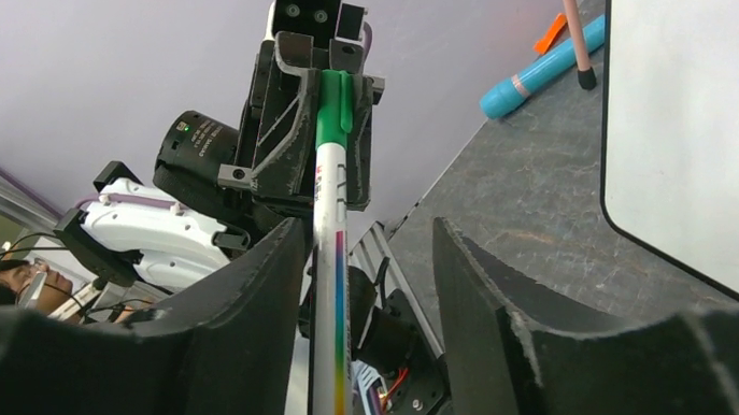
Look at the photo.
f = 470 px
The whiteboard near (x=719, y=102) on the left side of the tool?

no

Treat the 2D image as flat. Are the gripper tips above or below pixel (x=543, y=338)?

above

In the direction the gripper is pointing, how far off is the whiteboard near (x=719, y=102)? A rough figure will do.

0.13m

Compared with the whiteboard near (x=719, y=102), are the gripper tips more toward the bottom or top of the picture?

bottom

